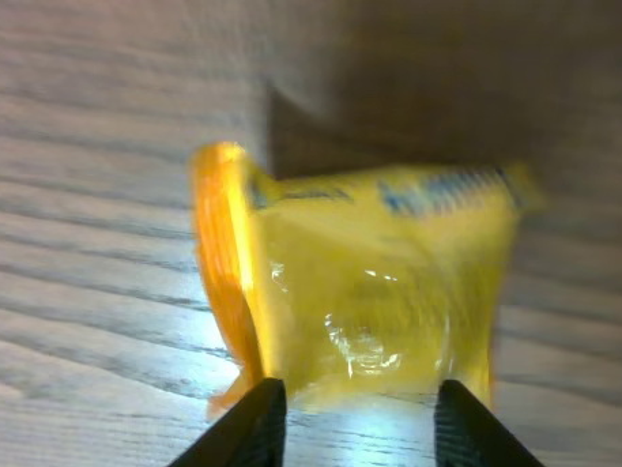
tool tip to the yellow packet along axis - 1.1 inches.
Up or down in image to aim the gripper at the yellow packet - Up.
